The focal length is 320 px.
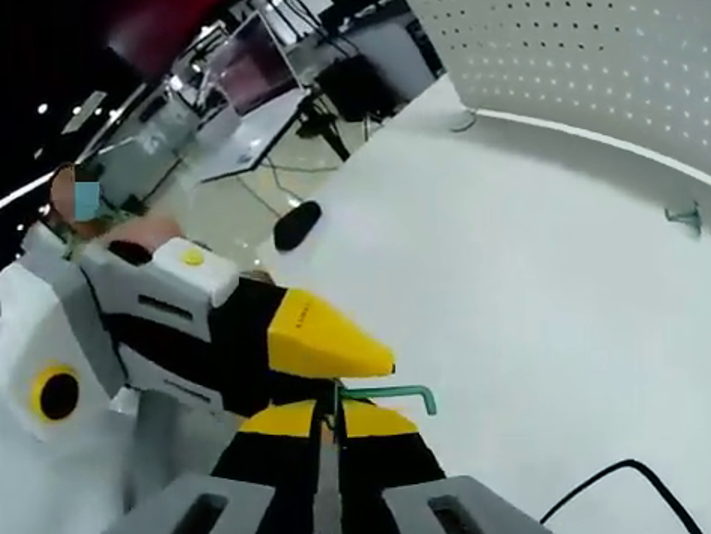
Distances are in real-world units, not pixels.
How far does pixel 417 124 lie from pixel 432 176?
6.89 inches

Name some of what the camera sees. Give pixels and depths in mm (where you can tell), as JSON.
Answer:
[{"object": "black cable", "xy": [630, 464]}, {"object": "white perforated mounting plate", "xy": [624, 17]}, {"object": "white table", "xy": [519, 304], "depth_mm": 260}, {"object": "green hook assembly", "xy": [387, 394]}]

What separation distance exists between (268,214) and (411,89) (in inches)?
60.36

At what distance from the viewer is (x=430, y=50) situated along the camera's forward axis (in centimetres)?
183.0

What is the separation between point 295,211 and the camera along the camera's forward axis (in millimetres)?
514

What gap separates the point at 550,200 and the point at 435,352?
0.681 ft

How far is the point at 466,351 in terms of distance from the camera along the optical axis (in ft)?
0.86

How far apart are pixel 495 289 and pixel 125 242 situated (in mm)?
290

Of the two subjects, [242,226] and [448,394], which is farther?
[242,226]

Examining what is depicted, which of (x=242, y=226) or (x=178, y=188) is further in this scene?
(x=178, y=188)

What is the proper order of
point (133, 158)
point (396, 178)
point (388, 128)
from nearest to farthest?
point (396, 178)
point (388, 128)
point (133, 158)

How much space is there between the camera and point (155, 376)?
130 mm

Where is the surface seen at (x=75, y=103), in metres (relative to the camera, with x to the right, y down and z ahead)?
(-3.988, -2.354, 2.761)

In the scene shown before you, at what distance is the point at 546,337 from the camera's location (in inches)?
8.97

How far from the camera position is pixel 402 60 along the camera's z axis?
77.18 inches

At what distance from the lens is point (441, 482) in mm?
57

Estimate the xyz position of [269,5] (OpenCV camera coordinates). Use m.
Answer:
(-1.483, -4.876, 4.269)

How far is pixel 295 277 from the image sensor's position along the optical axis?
0.46 m
